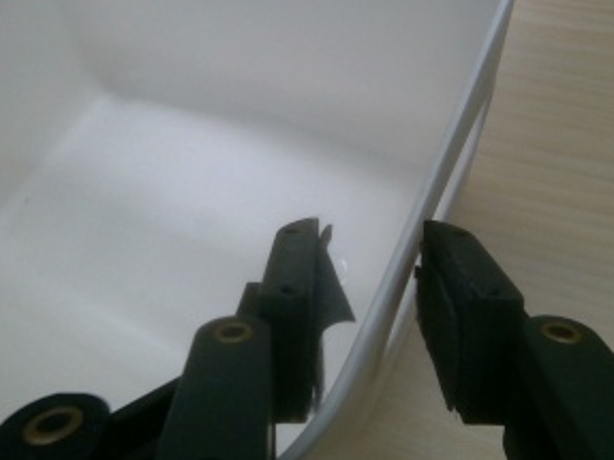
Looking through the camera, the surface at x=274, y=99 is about 0.266 meters away.
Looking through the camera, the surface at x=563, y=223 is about 0.230 meters away.
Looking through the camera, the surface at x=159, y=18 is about 0.256 meters away.
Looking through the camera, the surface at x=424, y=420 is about 0.201 meters away.
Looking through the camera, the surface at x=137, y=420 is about 0.064 meters away.
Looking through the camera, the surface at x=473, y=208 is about 0.241 meters away.
